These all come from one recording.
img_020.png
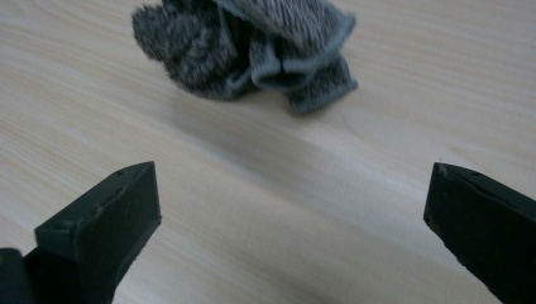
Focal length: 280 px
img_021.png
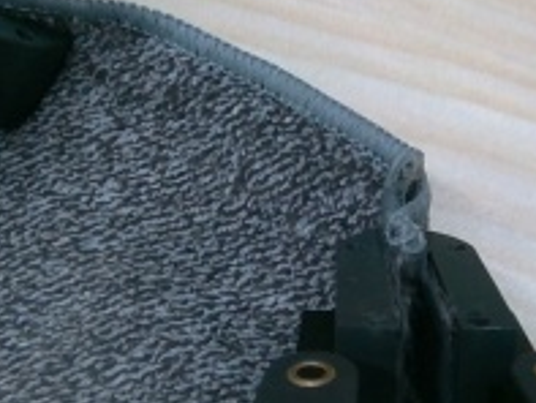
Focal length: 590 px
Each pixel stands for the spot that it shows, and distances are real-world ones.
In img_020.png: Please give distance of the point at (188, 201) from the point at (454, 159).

16.1 cm.

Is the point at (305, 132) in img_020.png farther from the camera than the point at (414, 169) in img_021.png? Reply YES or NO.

YES.

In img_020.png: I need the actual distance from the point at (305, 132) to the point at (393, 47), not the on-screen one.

10.7 cm.

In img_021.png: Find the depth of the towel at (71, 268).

11.1 cm.

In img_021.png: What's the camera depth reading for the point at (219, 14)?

16.5 cm.

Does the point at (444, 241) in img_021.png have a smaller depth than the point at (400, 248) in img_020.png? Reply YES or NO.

YES.

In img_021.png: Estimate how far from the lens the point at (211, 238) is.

11.0 cm.

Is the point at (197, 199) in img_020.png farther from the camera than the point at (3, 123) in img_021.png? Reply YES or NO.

YES.

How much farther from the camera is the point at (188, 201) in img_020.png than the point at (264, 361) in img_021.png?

6.1 cm.

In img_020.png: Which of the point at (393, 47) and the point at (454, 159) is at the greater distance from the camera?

The point at (393, 47).

